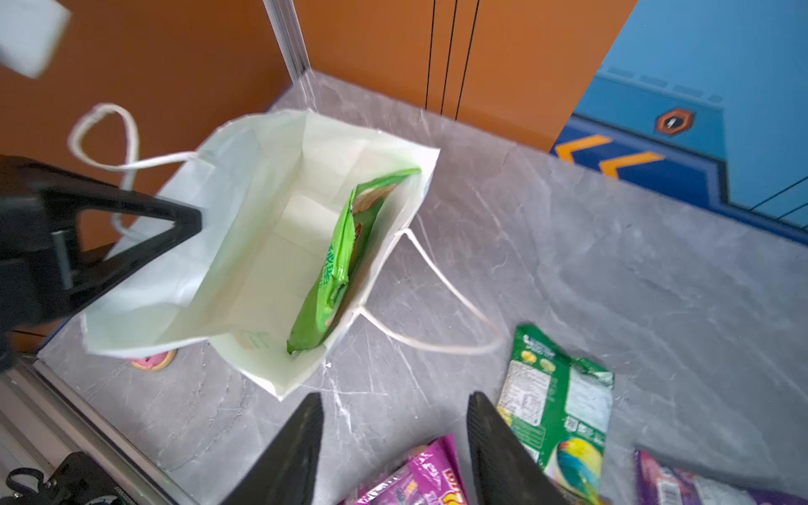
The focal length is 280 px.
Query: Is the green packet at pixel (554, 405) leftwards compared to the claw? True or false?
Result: False.
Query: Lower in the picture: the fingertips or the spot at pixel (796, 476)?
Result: The spot at pixel (796, 476).
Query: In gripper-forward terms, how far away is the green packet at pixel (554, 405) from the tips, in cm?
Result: About 16.3 centimetres.
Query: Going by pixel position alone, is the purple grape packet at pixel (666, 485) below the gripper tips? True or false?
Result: True.
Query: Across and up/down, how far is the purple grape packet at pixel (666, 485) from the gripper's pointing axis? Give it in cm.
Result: Right: 30.7 centimetres and down: 28.0 centimetres.
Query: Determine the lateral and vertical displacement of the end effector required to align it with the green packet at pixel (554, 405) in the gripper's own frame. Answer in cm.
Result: Right: 19.9 centimetres and down: 23.4 centimetres.
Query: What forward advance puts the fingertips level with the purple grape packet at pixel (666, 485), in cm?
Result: About 10.5 centimetres.
